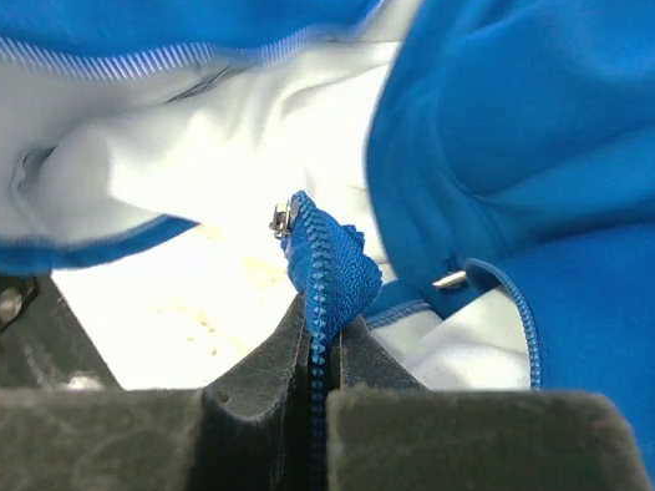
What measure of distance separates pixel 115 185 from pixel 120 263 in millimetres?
108

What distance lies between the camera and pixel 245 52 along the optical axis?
0.895 feet

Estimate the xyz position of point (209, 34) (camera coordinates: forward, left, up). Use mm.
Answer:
(246, 59, 106)

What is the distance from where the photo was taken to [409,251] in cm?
29.2

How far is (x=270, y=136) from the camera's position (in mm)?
331

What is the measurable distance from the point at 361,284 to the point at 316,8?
21.4cm

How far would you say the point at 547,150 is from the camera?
0.219 meters

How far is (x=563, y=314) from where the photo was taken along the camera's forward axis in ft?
0.663

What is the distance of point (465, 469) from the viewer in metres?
0.030

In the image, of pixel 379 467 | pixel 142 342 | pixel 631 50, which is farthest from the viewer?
pixel 142 342

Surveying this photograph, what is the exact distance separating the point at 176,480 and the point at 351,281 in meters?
0.077

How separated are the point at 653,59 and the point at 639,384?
125mm

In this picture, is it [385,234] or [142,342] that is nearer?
[385,234]

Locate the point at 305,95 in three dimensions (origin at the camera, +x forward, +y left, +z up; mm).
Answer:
(317, 14, 97)

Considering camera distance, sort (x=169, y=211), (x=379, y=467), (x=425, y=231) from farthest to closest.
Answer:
(x=169, y=211) > (x=425, y=231) > (x=379, y=467)

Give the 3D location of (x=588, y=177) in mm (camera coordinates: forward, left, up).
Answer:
(218, -120, 31)

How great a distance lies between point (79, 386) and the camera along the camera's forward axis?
44.5cm

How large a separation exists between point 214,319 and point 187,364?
0.045 meters

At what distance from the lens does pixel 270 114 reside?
32.8 centimetres

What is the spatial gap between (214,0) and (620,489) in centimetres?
25.6

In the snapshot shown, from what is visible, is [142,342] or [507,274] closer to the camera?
[507,274]

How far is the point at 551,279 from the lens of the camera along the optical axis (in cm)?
21.2

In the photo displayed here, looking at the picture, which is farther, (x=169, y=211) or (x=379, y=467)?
(x=169, y=211)
